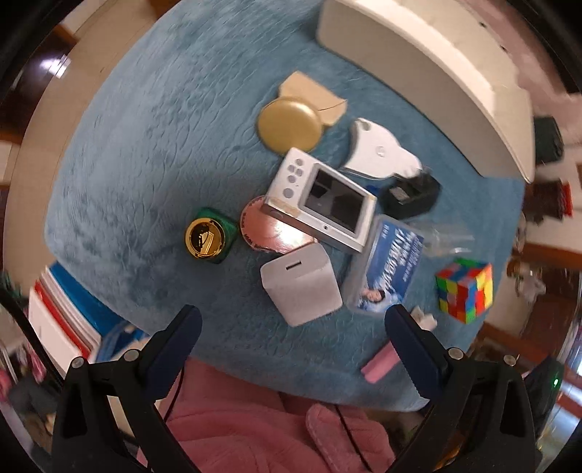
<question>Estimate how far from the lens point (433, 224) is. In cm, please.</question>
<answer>26.9 centimetres</answer>
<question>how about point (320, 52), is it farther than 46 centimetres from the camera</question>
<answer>no</answer>
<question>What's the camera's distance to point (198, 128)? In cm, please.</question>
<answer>21.3 centimetres</answer>
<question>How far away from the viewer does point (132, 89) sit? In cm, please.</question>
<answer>18.7 centimetres</answer>
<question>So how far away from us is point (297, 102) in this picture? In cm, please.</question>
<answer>19.6 centimetres</answer>
